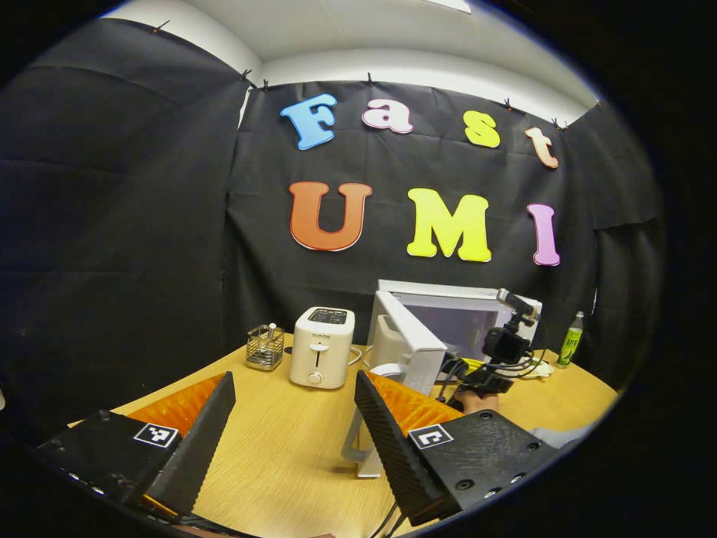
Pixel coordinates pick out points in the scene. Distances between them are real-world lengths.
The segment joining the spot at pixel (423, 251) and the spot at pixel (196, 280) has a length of 85.8 cm.
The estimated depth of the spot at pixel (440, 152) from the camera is 91.6 cm.
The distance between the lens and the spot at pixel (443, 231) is 90.5 cm.
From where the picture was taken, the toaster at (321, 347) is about 45.1 cm away.
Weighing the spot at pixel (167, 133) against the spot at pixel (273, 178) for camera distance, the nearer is the spot at pixel (167, 133).
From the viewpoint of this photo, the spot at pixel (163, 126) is 52.4 cm away.
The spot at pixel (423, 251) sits 90.3 cm from the camera.
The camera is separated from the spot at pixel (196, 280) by 76.6 cm.
